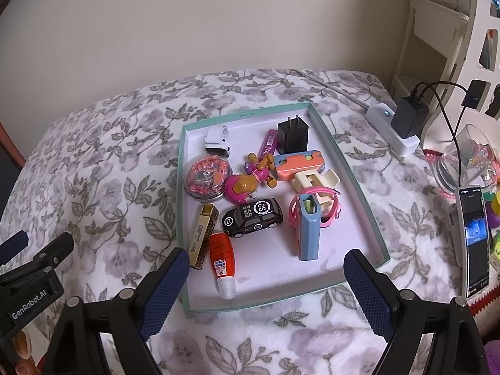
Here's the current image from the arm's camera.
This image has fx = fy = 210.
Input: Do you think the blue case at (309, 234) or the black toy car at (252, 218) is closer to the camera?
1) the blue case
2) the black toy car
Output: 1)
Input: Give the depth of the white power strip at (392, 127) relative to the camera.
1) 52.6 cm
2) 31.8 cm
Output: 2)
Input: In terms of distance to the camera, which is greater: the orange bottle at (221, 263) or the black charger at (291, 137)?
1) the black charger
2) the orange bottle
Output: 1)
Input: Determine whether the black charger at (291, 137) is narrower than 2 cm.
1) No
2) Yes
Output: 1)
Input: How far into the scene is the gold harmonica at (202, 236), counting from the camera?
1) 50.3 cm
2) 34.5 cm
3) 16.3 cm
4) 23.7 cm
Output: 4)
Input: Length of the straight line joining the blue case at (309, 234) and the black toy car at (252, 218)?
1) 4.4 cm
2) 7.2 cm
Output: 2)
